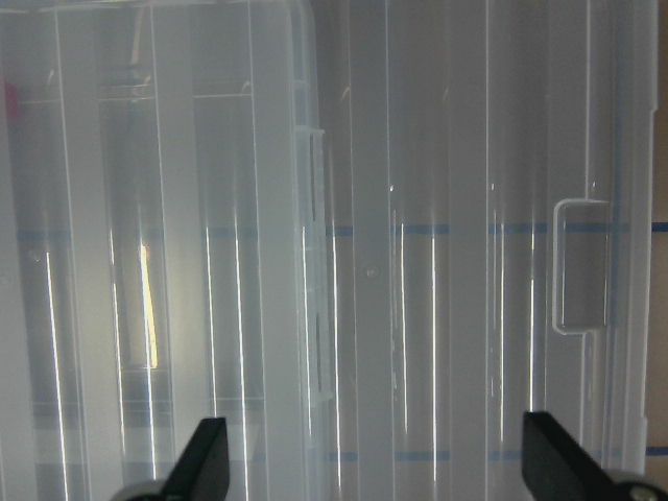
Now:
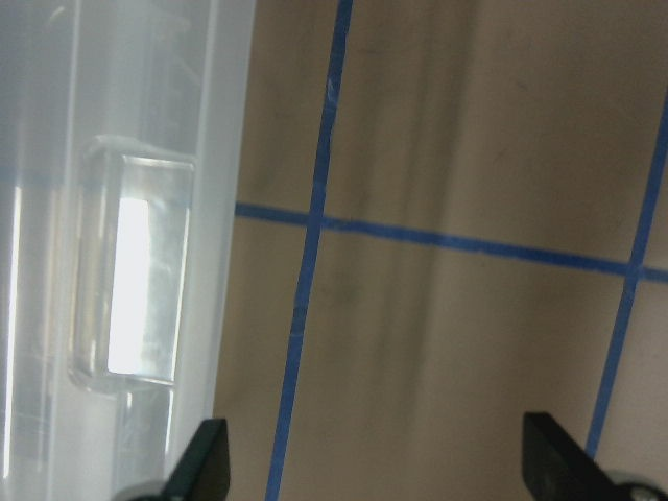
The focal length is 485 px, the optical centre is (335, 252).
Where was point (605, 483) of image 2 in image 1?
on the gripper
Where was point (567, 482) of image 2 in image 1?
on the gripper
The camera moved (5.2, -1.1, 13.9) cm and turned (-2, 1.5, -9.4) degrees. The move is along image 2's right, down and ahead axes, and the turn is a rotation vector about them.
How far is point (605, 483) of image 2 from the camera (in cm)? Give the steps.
Same point in image 1: it moves with the camera, so can't triangulate
Depth by eye ≈ 10.8 cm
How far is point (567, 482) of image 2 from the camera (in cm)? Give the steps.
Same point in image 1: it moves with the camera, so can't triangulate
Depth by eye ≈ 11.6 cm
